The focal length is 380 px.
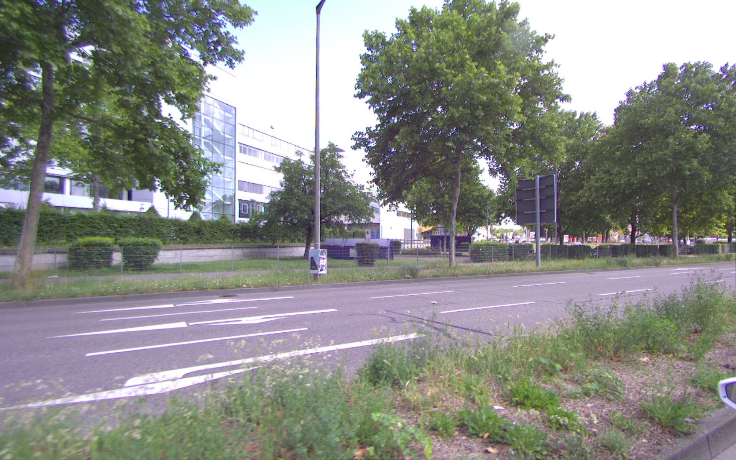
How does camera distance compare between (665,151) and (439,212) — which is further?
(439,212)

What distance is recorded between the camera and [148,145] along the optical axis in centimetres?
1245

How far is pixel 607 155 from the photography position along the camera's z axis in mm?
33435

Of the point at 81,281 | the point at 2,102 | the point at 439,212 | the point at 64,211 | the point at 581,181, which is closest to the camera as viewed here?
the point at 81,281

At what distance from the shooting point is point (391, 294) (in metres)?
10.4

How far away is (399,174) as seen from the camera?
20.3 meters

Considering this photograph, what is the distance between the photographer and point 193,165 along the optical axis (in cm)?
1396

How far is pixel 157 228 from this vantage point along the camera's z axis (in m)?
25.2

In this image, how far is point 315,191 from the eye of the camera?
2930 centimetres

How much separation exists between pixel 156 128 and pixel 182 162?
168 cm

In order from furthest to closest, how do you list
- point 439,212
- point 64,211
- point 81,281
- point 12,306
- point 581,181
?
point 439,212 → point 581,181 → point 64,211 → point 81,281 → point 12,306

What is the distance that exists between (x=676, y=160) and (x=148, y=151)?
1299 inches

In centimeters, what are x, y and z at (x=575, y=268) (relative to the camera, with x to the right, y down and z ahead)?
(1117, 188, 2057)

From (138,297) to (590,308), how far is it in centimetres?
1115

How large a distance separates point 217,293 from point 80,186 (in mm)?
51082

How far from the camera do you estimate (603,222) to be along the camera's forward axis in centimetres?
4102

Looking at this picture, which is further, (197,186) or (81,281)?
(197,186)

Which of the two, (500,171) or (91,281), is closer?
(91,281)

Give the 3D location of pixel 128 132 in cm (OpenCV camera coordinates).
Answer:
(-1808, -721, 2820)

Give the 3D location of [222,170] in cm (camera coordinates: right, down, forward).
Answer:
(-582, -233, 1479)

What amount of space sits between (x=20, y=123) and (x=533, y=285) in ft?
60.3

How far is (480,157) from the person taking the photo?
2149 cm

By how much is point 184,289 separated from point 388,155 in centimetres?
1246
